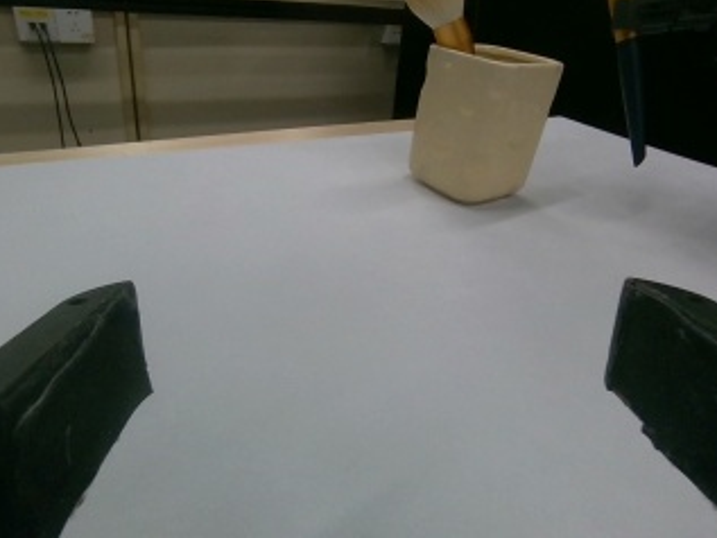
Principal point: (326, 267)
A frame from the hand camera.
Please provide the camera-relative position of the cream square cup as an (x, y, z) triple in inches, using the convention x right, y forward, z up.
(4.5, 13.6, 4.8)
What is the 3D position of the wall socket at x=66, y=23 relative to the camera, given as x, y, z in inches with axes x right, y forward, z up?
(-25.8, 48.3, 24.2)
